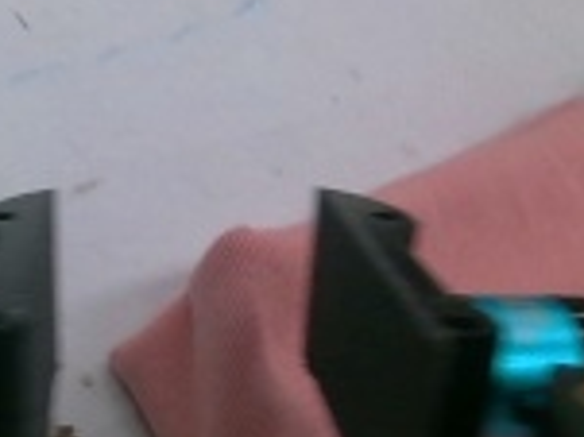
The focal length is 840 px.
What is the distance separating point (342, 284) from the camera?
101mm

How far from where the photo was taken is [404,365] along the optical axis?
0.281 feet

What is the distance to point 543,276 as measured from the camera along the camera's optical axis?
0.17 metres

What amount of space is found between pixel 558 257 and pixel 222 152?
2.74 inches

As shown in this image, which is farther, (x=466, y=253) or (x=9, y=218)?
(x=466, y=253)

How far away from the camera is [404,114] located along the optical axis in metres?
0.20

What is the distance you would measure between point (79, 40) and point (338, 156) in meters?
0.06

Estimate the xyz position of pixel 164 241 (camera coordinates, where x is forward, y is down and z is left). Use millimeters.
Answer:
(142, 4, 22)

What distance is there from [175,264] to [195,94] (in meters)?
0.04

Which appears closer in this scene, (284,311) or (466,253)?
(284,311)

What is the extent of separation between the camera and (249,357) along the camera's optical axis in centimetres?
10.9

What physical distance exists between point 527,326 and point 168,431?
53 millimetres

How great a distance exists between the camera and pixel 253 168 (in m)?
0.16

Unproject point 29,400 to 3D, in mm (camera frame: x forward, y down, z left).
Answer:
(74, 17, 24)

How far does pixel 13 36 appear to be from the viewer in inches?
6.01

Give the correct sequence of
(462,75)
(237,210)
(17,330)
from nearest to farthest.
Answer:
1. (17,330)
2. (237,210)
3. (462,75)

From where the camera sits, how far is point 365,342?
0.311ft

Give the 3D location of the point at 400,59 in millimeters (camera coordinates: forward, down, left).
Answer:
(211, -37, -24)

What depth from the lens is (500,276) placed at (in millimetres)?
170

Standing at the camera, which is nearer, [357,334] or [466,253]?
[357,334]

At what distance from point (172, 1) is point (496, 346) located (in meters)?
0.12

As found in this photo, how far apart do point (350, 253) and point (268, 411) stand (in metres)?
0.02

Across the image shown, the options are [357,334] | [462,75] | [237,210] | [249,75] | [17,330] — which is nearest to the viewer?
[17,330]
